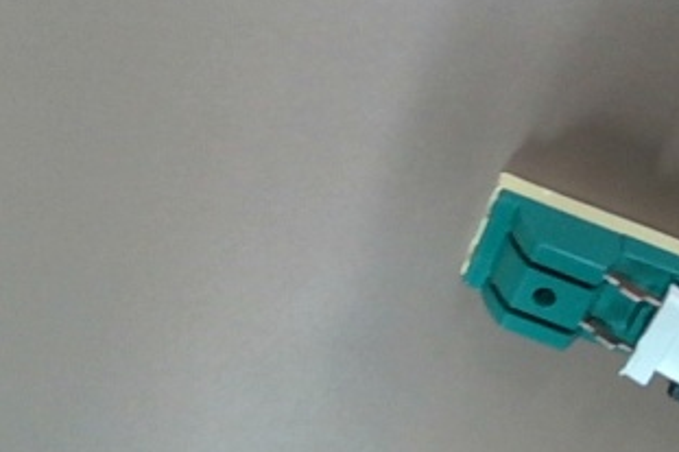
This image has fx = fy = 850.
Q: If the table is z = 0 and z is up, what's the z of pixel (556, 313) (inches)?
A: 1.9 in.
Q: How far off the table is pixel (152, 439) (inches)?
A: 0.0 in.
